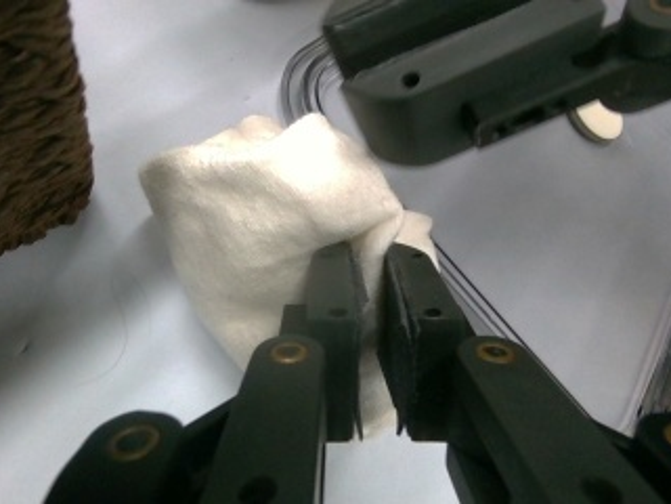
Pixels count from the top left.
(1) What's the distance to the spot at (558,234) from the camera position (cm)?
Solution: 19.7 cm.
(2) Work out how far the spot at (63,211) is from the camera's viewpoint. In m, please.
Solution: 0.106 m.
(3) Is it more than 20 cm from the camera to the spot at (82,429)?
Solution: Nope.
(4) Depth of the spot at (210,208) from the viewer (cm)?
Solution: 8.6 cm.
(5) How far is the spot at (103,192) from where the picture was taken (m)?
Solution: 0.123 m.
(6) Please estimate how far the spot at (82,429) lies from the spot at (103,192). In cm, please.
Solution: 6.1 cm.
